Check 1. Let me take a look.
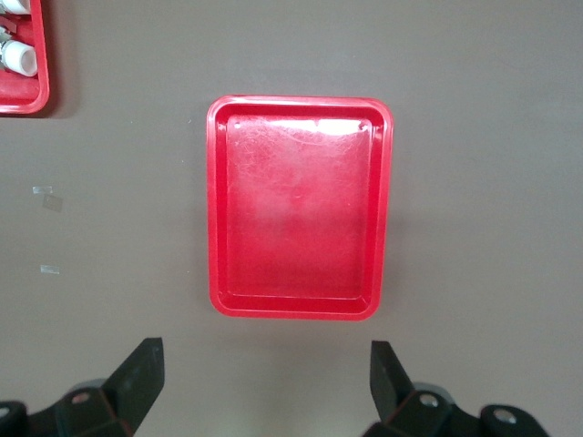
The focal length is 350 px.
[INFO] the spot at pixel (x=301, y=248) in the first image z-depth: 56 centimetres
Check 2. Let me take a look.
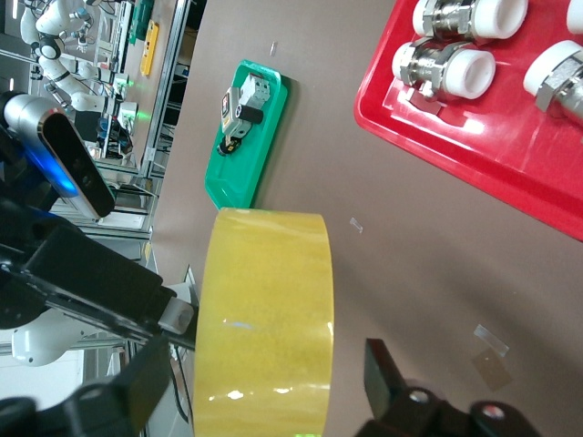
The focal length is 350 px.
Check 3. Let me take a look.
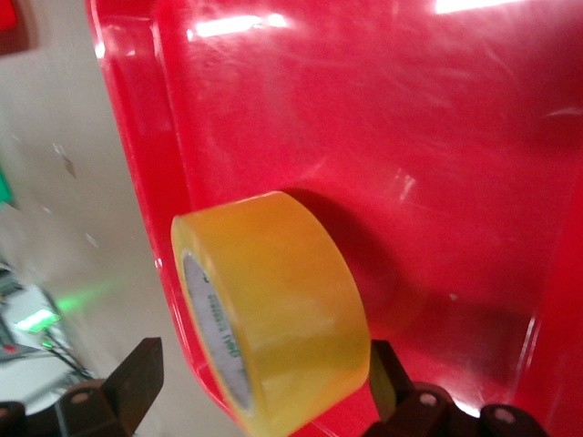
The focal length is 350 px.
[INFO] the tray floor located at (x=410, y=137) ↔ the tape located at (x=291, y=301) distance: 8 centimetres
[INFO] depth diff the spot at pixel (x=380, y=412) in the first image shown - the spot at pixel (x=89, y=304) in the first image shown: -46 centimetres
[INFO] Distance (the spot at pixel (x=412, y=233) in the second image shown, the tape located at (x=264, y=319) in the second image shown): 28 centimetres
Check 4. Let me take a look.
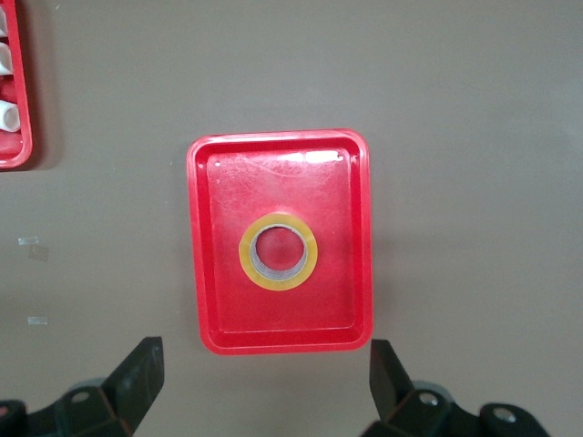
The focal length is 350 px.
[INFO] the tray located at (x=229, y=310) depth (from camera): 56 centimetres
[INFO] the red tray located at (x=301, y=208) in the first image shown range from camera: 55 centimetres
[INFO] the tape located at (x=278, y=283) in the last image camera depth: 51 centimetres
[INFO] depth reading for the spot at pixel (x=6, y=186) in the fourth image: 55 centimetres
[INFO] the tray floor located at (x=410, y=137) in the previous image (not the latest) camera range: 13 centimetres
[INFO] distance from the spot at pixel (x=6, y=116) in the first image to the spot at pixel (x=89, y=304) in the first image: 32 centimetres
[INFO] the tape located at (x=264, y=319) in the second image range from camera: 15 centimetres
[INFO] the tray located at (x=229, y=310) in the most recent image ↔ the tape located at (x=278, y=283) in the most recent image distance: 11 centimetres
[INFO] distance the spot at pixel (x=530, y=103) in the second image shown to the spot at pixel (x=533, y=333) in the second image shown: 19 centimetres
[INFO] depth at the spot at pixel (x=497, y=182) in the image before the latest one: 12 centimetres
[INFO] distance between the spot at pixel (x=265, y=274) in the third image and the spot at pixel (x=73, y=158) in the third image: 39 centimetres
